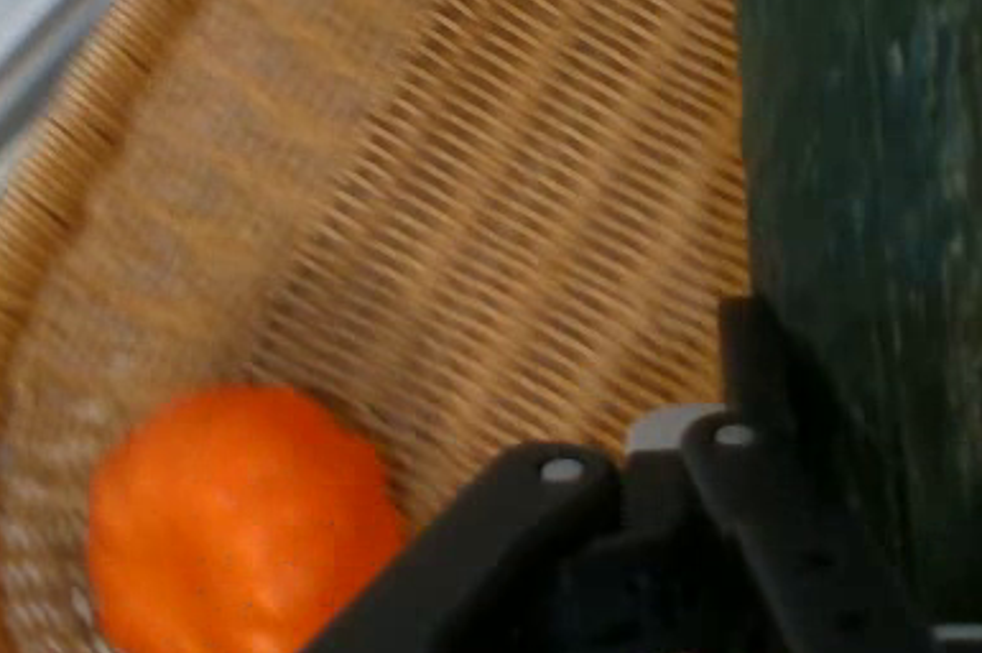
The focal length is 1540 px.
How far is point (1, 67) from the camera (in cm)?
56.5
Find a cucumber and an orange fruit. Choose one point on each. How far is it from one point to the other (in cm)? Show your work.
Cucumber: pixel (888, 70), depth ≈ 15.6 cm
Orange fruit: pixel (233, 534), depth ≈ 36.7 cm
Offset across the image ≈ 15.8 cm
Depth offset = 36.7 - 15.6 = 21.1 cm
Total distance = √(offset across the image² + depth offset²) = √(15.8² + 21.1²) = 26.4 cm
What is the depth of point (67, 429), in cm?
42.6
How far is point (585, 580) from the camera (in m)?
0.129
